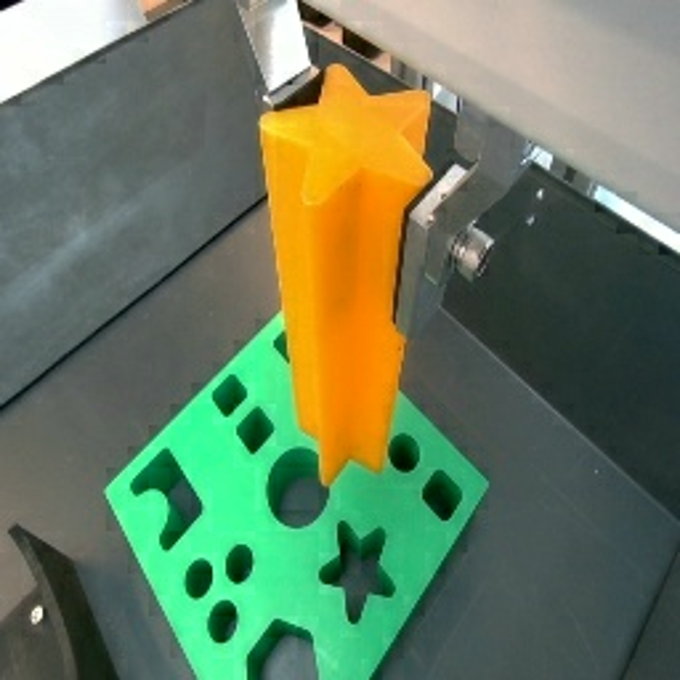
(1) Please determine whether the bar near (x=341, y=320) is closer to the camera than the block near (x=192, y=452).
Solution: yes
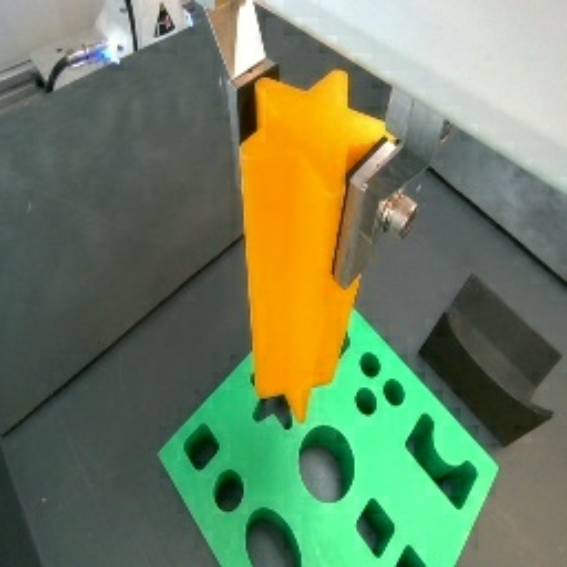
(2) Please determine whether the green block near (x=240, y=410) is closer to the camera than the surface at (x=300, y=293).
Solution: no
